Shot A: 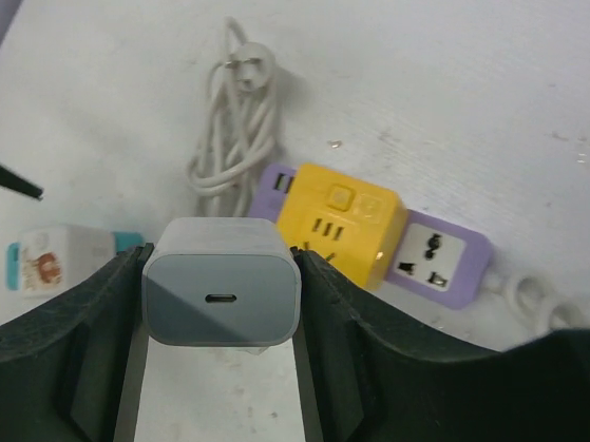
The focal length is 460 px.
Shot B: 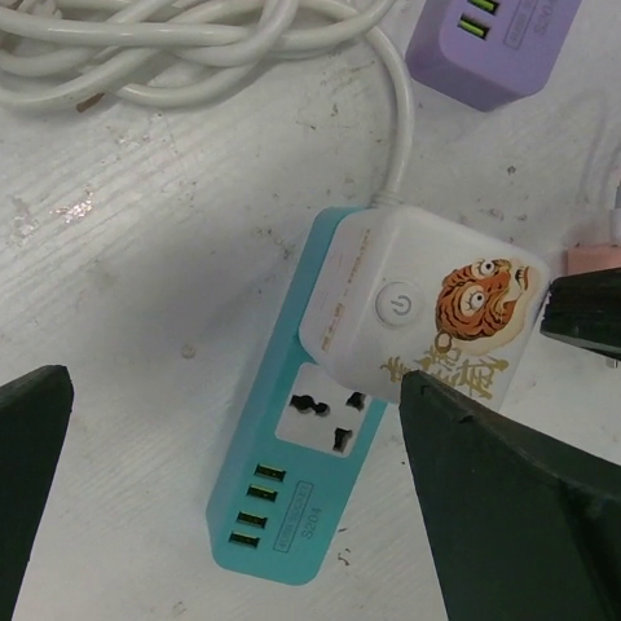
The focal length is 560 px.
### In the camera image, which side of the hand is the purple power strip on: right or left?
Right

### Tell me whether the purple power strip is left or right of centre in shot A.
Right

